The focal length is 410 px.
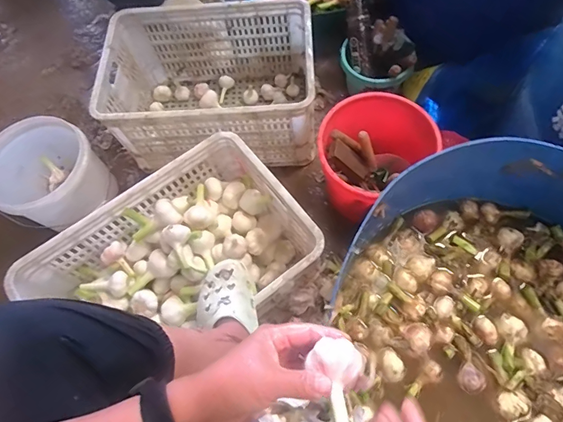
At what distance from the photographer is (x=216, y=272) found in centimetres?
74.5

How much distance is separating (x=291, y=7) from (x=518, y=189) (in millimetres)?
720

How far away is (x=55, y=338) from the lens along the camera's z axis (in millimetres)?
391

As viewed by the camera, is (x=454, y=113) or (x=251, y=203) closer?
(x=251, y=203)

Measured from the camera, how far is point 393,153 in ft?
3.395

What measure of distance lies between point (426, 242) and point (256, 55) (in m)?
0.763

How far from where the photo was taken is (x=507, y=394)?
723mm

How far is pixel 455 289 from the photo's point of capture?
78.2 cm

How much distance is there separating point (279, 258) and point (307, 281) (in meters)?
0.132

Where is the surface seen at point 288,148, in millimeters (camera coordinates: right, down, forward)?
(22, -173, 1095)

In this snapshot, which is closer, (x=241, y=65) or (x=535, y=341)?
(x=535, y=341)

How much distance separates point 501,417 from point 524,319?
18.2cm

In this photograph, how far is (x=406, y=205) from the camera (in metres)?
0.837

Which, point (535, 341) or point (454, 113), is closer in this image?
point (535, 341)

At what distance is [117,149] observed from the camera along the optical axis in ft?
4.114

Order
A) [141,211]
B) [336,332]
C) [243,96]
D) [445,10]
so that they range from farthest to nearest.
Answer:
[243,96]
[445,10]
[141,211]
[336,332]

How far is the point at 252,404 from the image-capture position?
1.125 ft

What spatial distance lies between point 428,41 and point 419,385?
886mm

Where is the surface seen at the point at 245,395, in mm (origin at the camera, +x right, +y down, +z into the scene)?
(-29, 149, 343)

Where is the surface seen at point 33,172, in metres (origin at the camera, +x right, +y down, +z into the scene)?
(-0.670, -0.109, 1.125)

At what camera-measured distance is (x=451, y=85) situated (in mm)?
1052

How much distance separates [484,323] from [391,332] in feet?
0.570

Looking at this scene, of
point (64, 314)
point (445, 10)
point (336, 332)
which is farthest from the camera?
point (445, 10)
